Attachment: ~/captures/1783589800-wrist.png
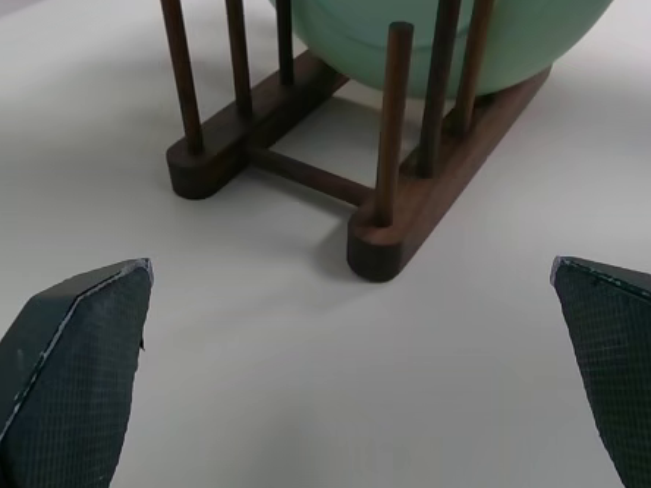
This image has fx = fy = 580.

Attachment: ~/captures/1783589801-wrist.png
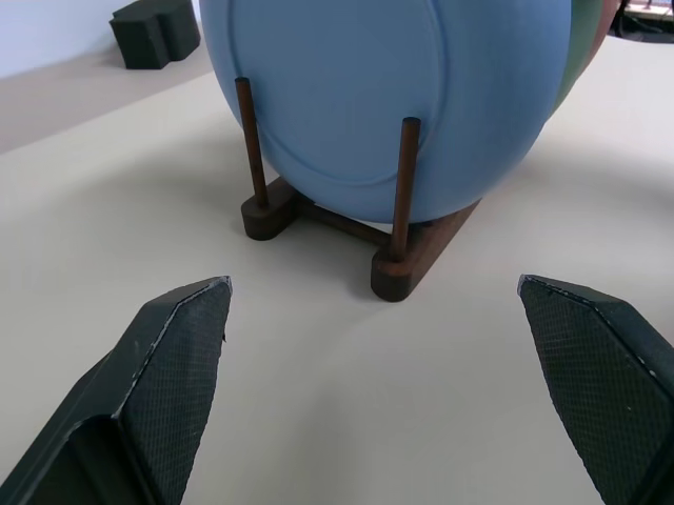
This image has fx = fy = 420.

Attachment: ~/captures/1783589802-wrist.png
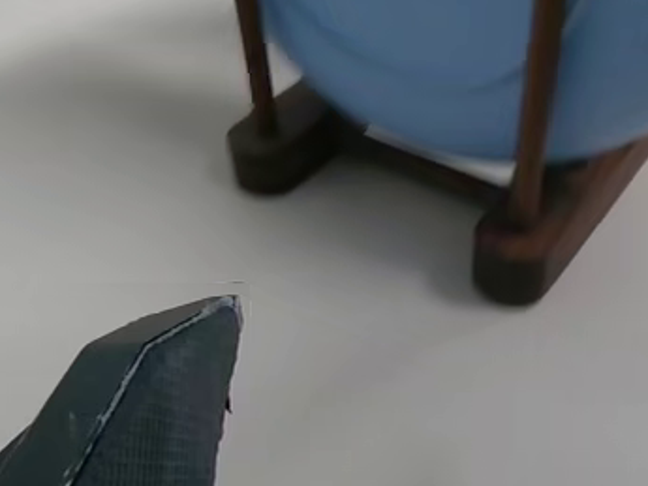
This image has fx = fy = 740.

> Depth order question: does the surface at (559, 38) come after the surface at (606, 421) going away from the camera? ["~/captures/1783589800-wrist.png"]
yep
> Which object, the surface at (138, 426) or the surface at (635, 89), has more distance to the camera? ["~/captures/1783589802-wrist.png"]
the surface at (635, 89)
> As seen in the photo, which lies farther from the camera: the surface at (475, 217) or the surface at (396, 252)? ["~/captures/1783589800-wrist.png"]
the surface at (475, 217)
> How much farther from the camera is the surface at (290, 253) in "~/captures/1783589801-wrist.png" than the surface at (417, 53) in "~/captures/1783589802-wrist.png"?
5.0 cm
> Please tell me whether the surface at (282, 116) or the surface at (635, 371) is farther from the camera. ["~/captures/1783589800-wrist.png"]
the surface at (282, 116)
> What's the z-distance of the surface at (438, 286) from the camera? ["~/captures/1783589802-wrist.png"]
22.0 cm
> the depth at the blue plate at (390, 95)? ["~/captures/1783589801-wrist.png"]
17.3 cm
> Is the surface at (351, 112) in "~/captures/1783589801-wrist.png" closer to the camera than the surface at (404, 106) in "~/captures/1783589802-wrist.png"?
yep
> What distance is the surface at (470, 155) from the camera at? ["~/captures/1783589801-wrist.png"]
17.7 cm
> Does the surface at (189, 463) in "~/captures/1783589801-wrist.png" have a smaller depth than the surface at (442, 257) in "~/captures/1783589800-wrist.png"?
yep
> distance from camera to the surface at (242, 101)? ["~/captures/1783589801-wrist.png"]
21.0 cm
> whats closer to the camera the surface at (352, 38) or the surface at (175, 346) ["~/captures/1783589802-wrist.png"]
the surface at (175, 346)
